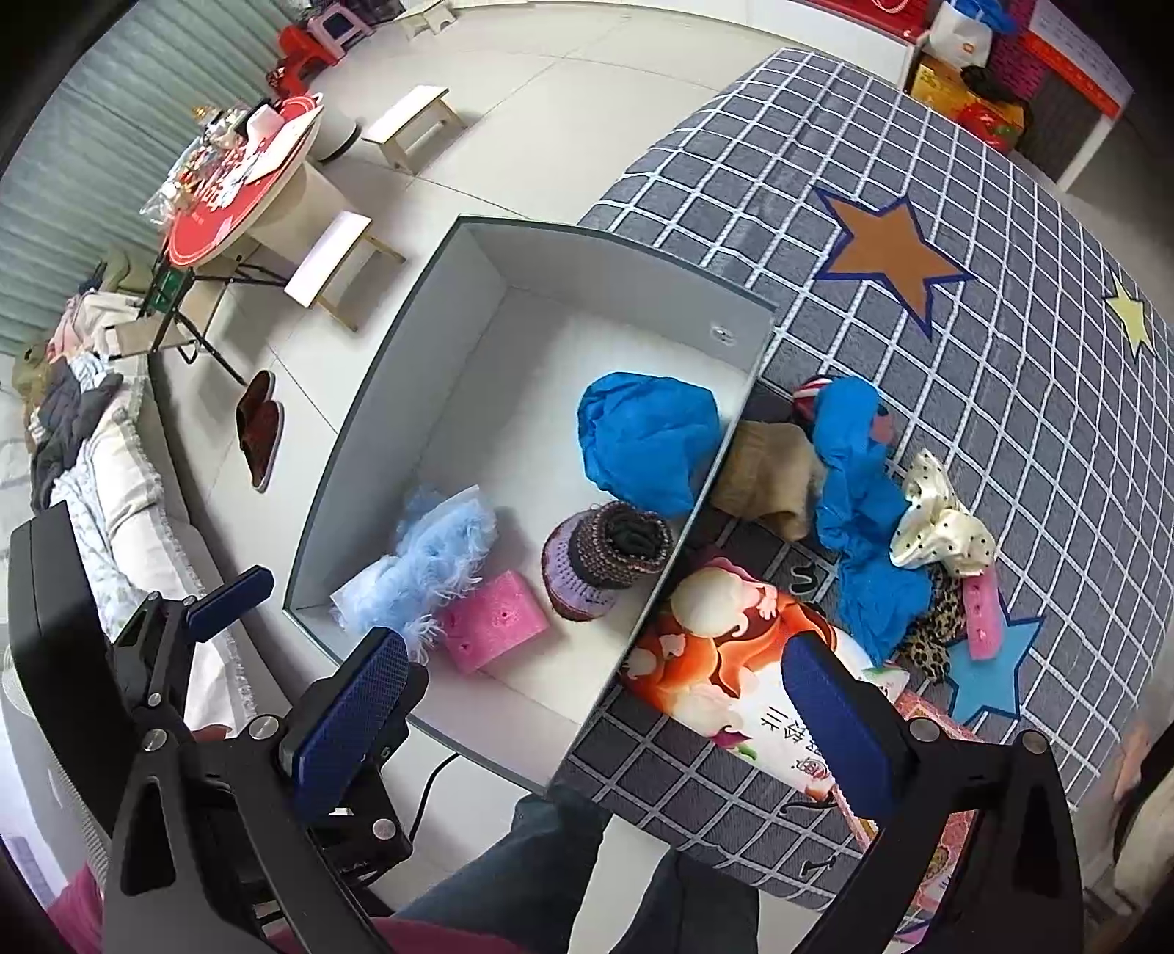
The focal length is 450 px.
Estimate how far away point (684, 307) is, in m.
0.25
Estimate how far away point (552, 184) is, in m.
0.96
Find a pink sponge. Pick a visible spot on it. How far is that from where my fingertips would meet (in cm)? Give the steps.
Where the fingertips would meet: at (595, 626), depth ≈ 12.9 cm
Pink sponge: at (499, 614), depth ≈ 28.7 cm
Ahead = object depth - fingertip depth = 28.7 - 12.9 = 15.8 cm
Right of the fingertips ≈ -6.2 cm
Down from the fingertips ≈ 3.7 cm
Straight-line distance = √(ahead² + right² + down²) = √(15.8² + (-6.2)² + 3.7²) = 17.4 cm
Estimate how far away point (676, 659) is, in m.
0.22
